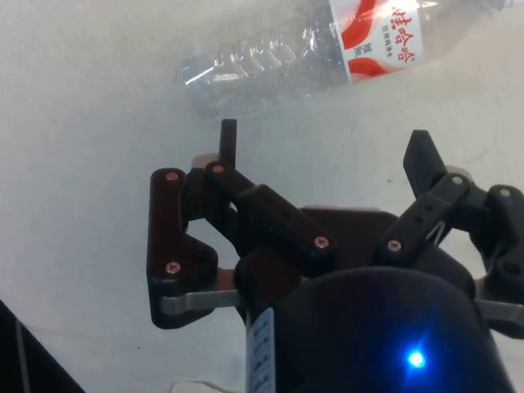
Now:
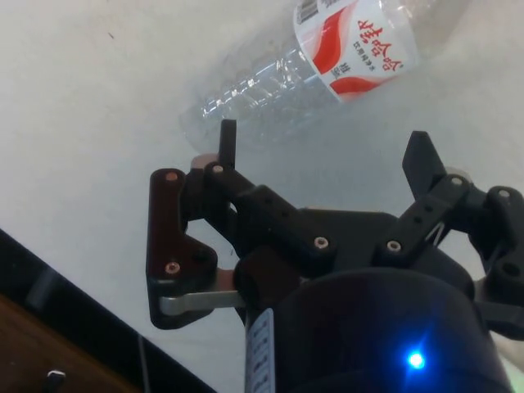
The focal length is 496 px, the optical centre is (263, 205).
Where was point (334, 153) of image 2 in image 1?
[302, 143]
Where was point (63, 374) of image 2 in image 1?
out of view
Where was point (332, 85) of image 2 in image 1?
[349, 62]
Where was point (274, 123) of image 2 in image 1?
[259, 99]
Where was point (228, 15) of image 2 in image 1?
out of view
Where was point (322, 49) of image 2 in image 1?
[353, 25]
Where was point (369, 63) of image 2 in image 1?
[389, 49]
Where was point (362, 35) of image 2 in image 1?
[392, 21]
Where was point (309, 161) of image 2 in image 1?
[277, 147]
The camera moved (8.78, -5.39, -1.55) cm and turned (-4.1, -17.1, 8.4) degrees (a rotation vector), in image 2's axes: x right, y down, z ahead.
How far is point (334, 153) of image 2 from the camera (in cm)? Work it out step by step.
Match in image 1: (302, 143)
Lens distortion: small
Corrected for the turn = (302, 143) rotated by (4.1, 17.1, -8.4) degrees = (447, 84)
Parallax in x = 447 - 334 = 113 px
Pixels from centre = 447 - 263 = 184 px
Depth = (focal length · move right - pixels from centre · move ahead) / parallax = (496 · 8.78 - 184 · (-1.55)) / 113 = (4354.88 - (-285.2)) / 113 = 4640.08 / 113 = 41.1 cm
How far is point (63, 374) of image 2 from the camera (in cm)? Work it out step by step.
Match in image 1: out of view, so can't triangulate
Depth ≈ 89.1 cm
